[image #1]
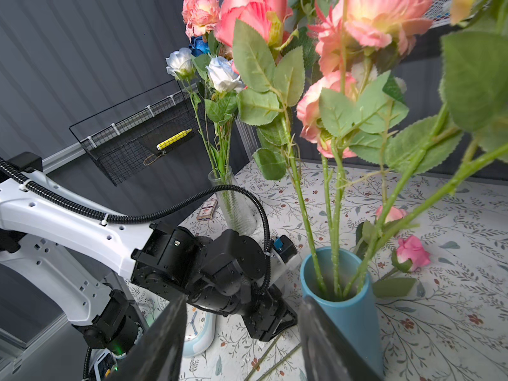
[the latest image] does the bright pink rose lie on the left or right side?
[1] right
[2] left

1

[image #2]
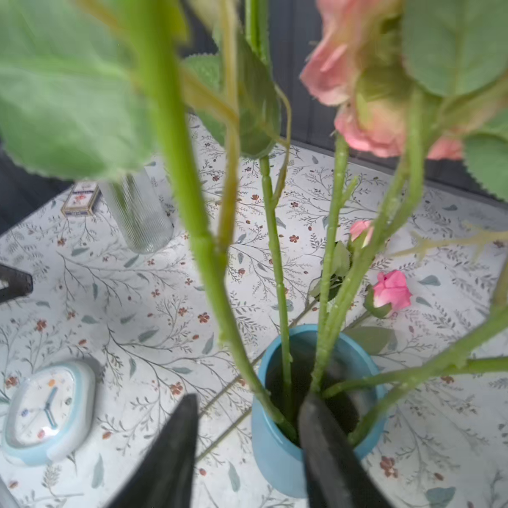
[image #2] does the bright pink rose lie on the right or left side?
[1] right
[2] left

1

